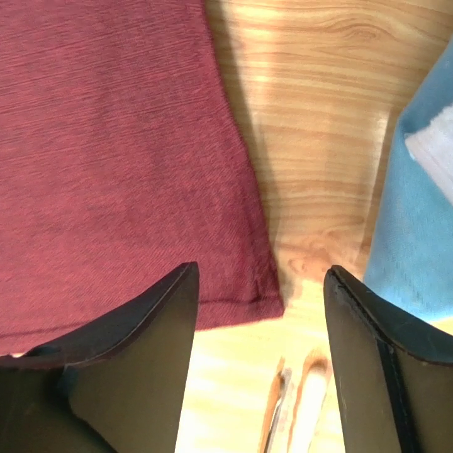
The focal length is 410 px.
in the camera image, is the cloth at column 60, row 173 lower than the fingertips No.
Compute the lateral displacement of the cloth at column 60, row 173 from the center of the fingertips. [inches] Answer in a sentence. Seen from the wrist camera, the cloth at column 60, row 173 is offset from the fingertips by 3.3 in to the left.
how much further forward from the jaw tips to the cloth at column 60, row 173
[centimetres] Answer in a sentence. The approach depth from the fingertips to the cloth at column 60, row 173 is about 4.2 cm.
